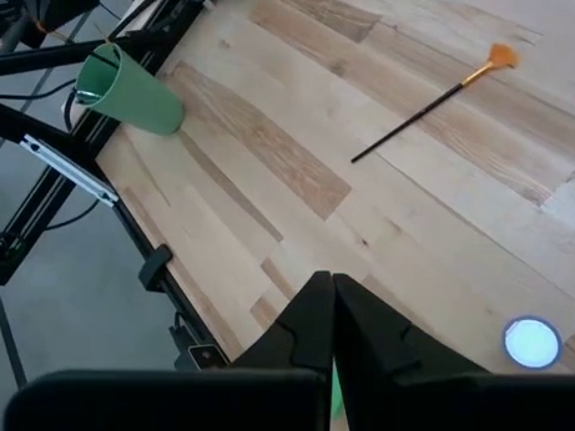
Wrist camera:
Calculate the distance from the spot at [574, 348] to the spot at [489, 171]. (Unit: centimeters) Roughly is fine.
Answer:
About 16 centimetres apart.
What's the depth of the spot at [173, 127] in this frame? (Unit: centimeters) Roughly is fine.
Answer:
Looks like 58 centimetres.
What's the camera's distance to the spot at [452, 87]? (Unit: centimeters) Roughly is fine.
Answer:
It's roughly 40 centimetres from the lens.
